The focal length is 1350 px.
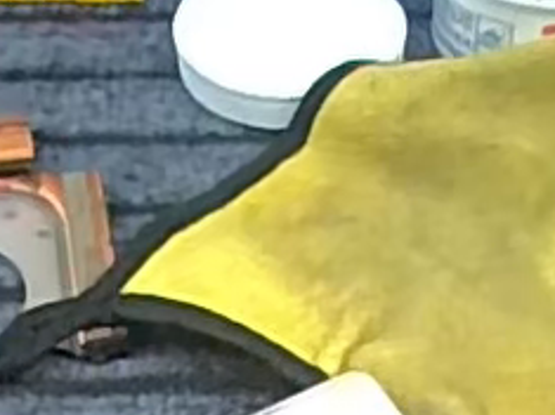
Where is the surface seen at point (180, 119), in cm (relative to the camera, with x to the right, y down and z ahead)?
(-3.2, -3.0, 45.9)

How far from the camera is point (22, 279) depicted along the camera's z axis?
0.402 m

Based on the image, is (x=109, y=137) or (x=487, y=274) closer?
(x=487, y=274)

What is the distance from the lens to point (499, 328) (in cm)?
35.6

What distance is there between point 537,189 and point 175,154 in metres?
0.118

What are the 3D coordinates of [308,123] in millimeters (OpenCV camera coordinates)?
(10, -27, 436)

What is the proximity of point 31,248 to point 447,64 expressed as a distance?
0.140 metres

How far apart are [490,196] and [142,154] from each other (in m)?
0.114

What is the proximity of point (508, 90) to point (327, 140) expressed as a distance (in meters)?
0.059

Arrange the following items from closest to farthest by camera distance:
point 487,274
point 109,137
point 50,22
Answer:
point 487,274, point 109,137, point 50,22

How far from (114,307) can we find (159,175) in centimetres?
7.9

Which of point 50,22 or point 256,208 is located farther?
point 50,22

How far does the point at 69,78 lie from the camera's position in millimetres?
476

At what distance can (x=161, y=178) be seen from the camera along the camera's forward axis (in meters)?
0.437

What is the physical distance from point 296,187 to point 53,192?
75 millimetres

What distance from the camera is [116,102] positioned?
0.466 meters

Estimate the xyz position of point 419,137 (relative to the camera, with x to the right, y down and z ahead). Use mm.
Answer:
(44, -22, 421)

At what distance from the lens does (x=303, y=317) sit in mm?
362

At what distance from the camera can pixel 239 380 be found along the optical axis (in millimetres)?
374

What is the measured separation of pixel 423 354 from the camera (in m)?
0.350

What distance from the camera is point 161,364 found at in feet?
1.239

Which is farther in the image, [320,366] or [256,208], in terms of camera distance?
[256,208]

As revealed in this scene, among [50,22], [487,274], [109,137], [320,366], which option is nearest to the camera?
[320,366]
